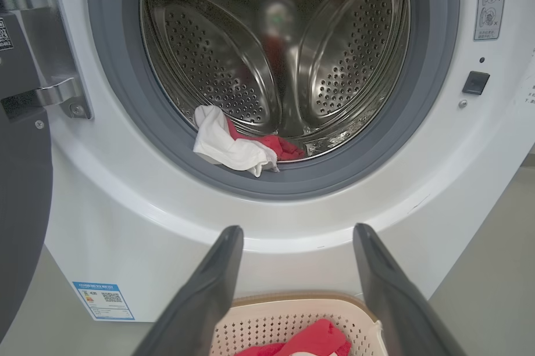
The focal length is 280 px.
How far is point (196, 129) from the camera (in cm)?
36.6
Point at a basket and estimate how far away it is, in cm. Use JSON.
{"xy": [262, 322], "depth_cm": 45.5}
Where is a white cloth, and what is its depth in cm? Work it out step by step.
Position in the image: (243, 154)
Edge pixels: (194, 120), (260, 172)
Span in the image = sqrt((260 - 194)**2 + (172 - 120)**2) = 84 px
Real span ~ 11.2 cm
Depth = focal length * real span / span in the image = 280 * 11.2 / 84 = 37.3 cm
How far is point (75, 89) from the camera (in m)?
0.262
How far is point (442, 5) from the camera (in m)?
0.239
